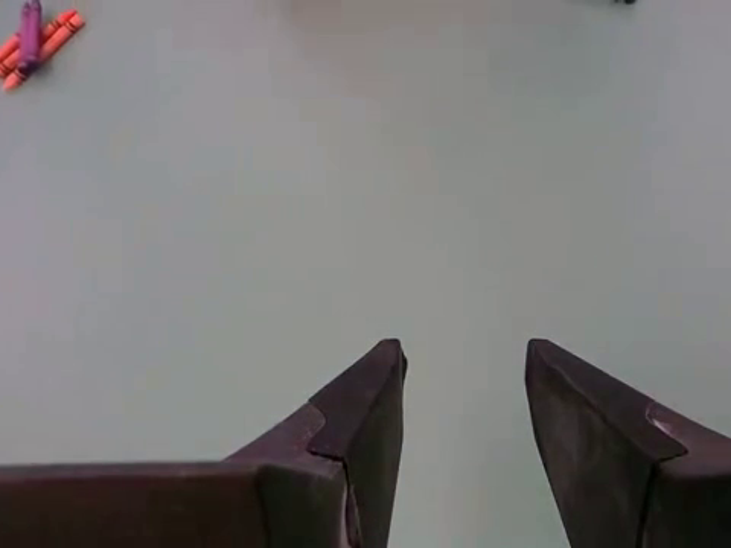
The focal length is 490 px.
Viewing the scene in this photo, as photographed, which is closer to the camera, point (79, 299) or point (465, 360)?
point (465, 360)

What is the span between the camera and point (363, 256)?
11.53 inches

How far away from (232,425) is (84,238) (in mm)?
190

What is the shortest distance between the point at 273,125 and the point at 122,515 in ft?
1.136

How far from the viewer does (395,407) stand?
0.089 meters

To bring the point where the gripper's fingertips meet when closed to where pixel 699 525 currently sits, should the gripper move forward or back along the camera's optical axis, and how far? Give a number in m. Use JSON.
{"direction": "back", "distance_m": 0.061}

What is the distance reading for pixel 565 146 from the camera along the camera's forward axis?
28.0 cm

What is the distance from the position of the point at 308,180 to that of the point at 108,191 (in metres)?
0.159

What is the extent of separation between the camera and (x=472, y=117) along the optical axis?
308mm

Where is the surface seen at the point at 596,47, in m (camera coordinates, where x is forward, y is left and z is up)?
(0.301, -0.147, 0.144)

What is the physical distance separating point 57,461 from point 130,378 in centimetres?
6.0

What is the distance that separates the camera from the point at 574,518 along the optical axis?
7.7 cm

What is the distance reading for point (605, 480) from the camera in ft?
0.217

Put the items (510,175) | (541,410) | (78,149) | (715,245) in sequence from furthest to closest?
(78,149)
(510,175)
(715,245)
(541,410)

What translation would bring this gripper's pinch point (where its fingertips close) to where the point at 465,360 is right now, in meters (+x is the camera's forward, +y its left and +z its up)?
(0.141, -0.029, -0.024)

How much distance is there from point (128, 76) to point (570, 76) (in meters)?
0.351

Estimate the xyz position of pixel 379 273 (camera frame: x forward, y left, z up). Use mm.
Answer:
(284, -9, 0)

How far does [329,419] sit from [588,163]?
25.4 cm

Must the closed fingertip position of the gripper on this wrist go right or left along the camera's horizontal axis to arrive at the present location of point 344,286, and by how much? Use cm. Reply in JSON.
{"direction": "left", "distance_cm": 3.3}

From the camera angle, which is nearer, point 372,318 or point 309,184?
point 372,318

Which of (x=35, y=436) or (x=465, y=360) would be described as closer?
(x=465, y=360)

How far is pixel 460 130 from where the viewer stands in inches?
12.11

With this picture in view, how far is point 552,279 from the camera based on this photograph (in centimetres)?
25.1

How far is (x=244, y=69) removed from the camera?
39.2 centimetres

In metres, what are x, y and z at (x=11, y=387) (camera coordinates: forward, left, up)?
(0.335, 0.223, -0.072)

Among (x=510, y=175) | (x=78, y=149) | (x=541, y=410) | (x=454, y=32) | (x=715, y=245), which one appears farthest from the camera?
(x=78, y=149)

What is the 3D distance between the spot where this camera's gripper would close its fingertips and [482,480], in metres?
0.142
